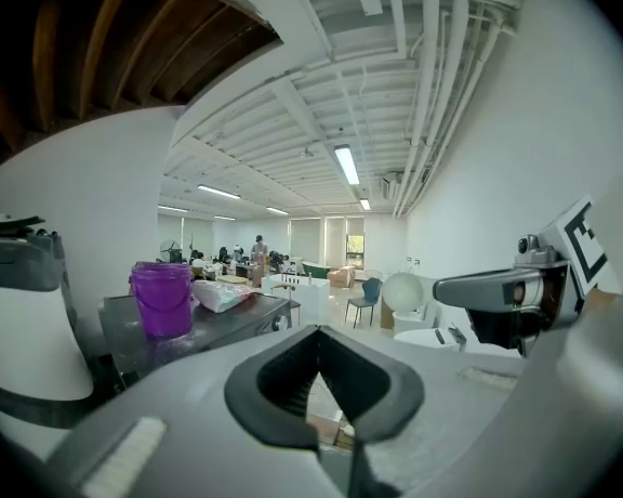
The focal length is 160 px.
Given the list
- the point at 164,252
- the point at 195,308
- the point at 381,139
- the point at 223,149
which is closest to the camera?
the point at 195,308

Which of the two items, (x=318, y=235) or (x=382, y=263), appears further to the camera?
(x=318, y=235)

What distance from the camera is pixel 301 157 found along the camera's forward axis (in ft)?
8.397

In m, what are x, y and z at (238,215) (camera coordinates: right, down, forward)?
(-2.181, -0.979, 4.586)

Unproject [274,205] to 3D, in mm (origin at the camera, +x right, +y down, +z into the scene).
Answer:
(-1125, -1316, 4741)

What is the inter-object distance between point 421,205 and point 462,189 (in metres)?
1.943

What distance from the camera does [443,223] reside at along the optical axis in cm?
186.8

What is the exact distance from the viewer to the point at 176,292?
32.8 cm

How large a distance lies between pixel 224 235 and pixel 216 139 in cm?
339.0

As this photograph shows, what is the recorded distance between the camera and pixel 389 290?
172 millimetres

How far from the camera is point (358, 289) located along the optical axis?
4.813 meters

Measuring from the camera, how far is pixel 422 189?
8.545 feet

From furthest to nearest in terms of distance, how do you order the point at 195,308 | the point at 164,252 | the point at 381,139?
the point at 164,252, the point at 381,139, the point at 195,308

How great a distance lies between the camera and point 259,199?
4501 millimetres

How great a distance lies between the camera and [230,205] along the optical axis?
4.505m

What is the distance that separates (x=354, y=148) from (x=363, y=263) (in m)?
3.242

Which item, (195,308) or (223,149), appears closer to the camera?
(195,308)

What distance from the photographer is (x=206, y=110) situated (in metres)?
1.136

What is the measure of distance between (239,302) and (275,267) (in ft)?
13.802

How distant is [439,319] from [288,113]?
127.31 inches

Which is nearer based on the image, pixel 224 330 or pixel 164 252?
pixel 224 330

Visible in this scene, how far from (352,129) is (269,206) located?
3.413 meters

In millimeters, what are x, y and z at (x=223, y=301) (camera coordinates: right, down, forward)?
(-282, 169, 476)
